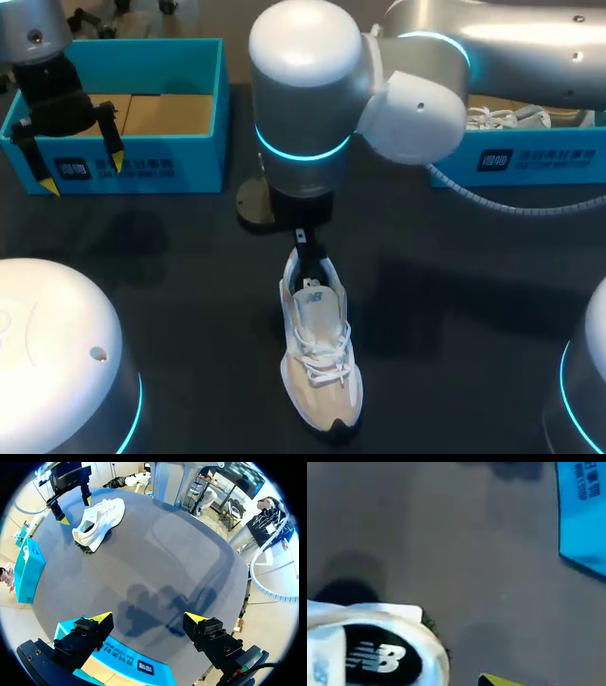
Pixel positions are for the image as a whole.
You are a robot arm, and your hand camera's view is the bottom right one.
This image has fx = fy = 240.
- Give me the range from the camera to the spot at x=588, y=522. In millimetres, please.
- 311 mm
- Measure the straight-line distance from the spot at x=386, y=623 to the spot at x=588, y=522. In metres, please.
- 0.311 m
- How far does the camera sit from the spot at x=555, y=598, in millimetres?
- 354 mm
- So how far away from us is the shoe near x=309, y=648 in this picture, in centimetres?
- 14.0 cm
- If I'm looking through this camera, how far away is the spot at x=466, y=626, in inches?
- 11.4 in
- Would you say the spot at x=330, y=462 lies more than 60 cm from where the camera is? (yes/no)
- No
